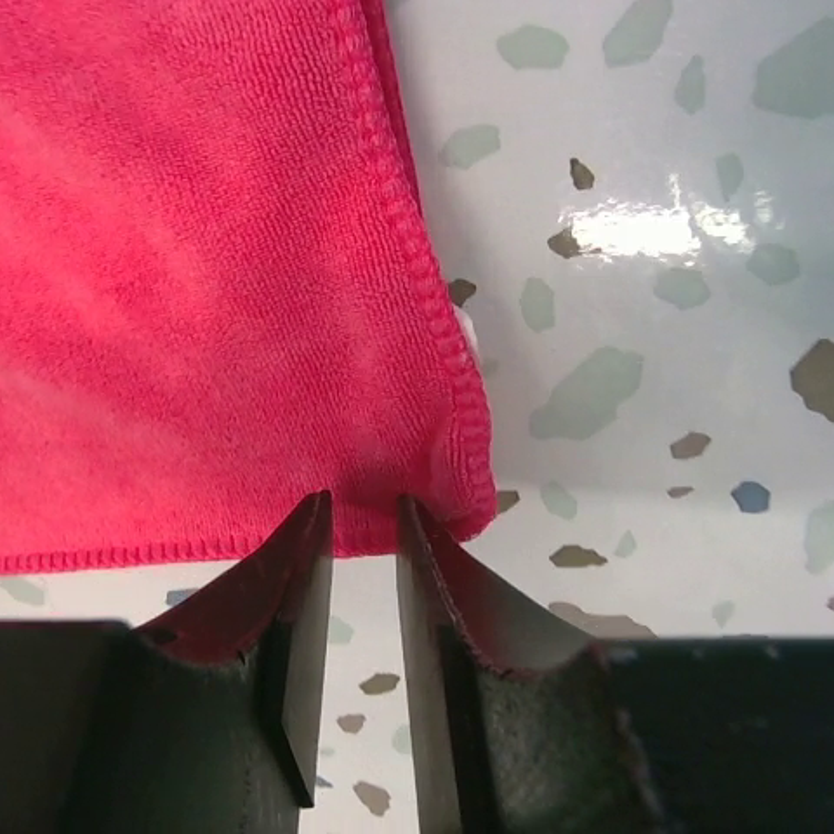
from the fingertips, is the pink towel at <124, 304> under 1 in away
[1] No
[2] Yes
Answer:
[1] No
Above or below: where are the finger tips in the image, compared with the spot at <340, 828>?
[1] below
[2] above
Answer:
[2] above
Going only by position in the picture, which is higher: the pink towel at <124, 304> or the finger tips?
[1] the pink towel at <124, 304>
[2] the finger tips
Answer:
[1] the pink towel at <124, 304>
